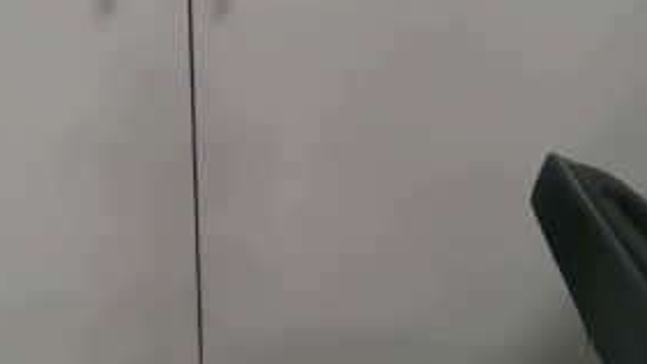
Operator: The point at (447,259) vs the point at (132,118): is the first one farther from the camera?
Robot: yes
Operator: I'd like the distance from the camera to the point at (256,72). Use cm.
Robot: 56.1
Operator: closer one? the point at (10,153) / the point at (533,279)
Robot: point at (10,153)
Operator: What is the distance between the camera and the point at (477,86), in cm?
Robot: 59.7
